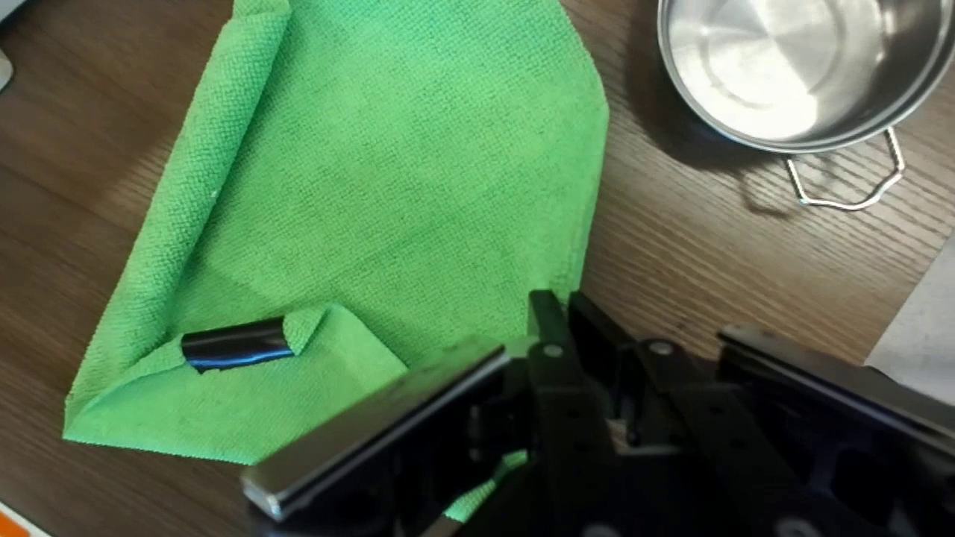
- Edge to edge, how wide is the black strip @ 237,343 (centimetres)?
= 1.7
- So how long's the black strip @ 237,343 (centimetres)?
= 4.4
